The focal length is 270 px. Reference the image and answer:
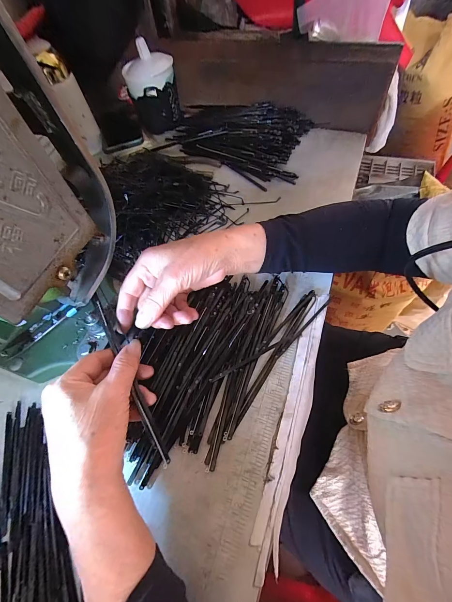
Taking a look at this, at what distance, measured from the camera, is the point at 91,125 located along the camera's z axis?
492mm

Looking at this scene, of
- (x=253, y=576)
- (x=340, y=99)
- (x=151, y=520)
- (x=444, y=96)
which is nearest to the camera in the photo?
(x=253, y=576)

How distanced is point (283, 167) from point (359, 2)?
0.962ft

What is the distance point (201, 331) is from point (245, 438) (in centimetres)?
11.3

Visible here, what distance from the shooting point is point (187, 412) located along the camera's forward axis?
0.264 metres

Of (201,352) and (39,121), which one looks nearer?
(39,121)

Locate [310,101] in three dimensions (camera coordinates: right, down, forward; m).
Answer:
(0.153, -0.361, 0.487)

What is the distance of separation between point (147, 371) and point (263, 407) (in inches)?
4.74

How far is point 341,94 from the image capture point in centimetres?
46.3

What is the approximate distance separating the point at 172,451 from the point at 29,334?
0.208 metres

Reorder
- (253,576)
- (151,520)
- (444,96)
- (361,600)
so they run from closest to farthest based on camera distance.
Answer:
1. (253,576)
2. (151,520)
3. (361,600)
4. (444,96)

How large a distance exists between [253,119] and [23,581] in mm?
647

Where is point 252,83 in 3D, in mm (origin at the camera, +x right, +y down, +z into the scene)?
(48, -391, 483)

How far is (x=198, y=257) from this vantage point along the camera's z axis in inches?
9.85

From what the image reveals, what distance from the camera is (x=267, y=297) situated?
31.9 cm

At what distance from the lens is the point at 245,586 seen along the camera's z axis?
8.10 inches

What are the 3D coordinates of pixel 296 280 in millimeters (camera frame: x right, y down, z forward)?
(88, -25, 338)

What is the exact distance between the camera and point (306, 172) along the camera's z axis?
0.444m

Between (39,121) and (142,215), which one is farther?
(142,215)

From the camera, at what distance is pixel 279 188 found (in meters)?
0.429

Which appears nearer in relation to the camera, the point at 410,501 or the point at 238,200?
the point at 410,501

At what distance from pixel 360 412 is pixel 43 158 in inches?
14.73

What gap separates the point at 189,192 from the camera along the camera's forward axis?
42.7cm
